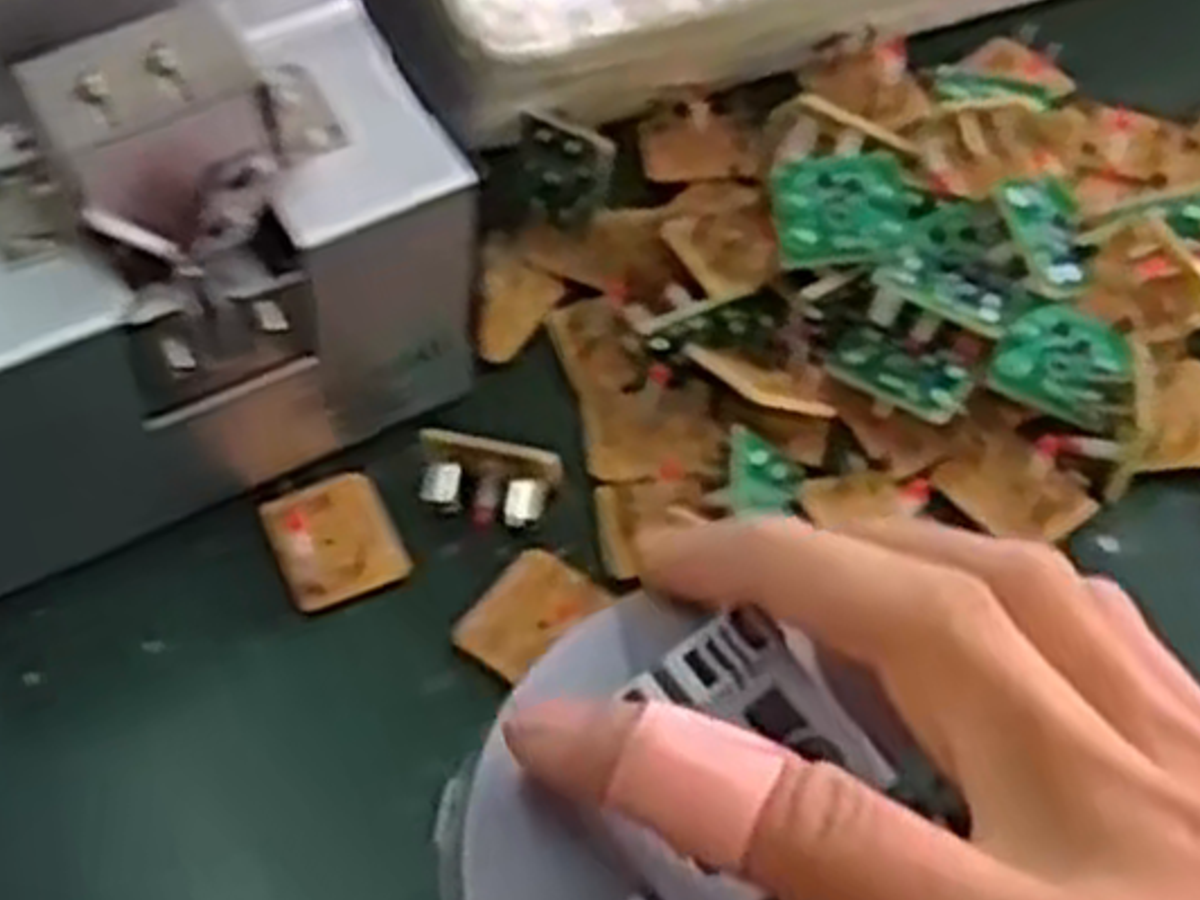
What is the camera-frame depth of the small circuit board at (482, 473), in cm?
38.6
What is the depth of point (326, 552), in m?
0.384
